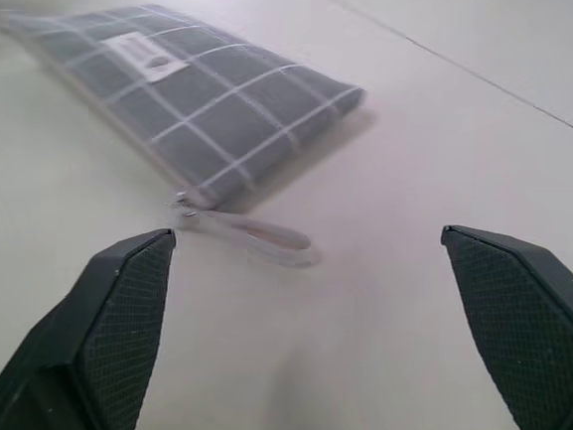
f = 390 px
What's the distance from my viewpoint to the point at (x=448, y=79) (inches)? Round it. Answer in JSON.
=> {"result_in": 11}
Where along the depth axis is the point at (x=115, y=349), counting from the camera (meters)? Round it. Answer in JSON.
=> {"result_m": 0.06}
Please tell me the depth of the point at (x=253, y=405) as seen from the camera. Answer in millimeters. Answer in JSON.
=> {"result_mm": 120}
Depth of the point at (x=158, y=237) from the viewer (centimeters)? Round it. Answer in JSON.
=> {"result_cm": 9}
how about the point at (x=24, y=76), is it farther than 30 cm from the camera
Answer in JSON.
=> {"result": false}
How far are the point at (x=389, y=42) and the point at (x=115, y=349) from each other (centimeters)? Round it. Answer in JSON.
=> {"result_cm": 32}
